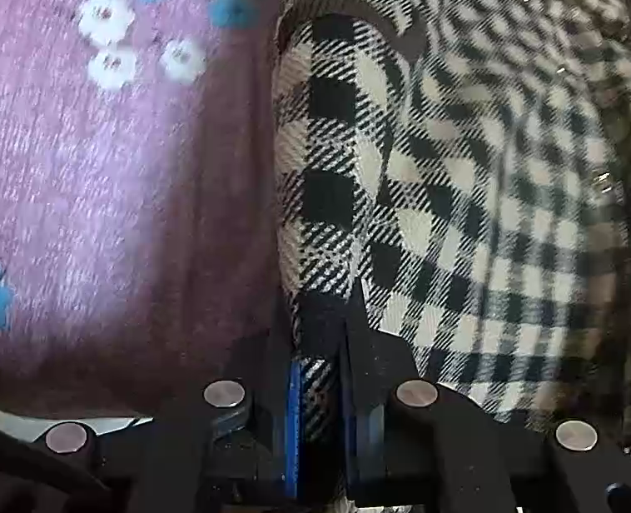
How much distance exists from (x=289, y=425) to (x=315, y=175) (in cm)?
6.5

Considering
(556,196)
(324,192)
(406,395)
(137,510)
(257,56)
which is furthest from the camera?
(556,196)

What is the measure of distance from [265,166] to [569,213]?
0.154 meters

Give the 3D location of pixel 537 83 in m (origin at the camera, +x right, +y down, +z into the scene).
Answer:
(0.126, -0.093, 0.258)

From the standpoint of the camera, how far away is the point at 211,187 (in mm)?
168

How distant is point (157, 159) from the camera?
0.535 ft

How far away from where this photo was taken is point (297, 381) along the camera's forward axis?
0.089 m

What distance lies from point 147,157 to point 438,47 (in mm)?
148

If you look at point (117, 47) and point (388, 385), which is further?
point (117, 47)

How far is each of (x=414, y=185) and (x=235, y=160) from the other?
64 millimetres

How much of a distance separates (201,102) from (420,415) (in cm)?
14.0

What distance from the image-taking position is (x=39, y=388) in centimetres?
13.3

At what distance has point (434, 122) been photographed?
7.89 inches

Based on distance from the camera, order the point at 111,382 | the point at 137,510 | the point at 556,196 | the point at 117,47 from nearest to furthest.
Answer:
the point at 137,510 < the point at 111,382 < the point at 117,47 < the point at 556,196

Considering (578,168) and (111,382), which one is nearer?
(111,382)

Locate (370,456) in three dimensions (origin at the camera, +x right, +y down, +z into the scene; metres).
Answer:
(0.008, 0.030, 0.073)

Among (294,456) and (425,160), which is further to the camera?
(425,160)

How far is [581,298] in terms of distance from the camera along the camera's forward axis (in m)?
0.221

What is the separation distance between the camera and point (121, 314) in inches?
5.77

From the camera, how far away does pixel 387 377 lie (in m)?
0.089

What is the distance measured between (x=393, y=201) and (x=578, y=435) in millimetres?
110

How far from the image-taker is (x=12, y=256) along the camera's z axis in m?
0.136

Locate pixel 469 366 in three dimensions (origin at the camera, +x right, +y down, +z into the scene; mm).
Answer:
(55, 41, 178)
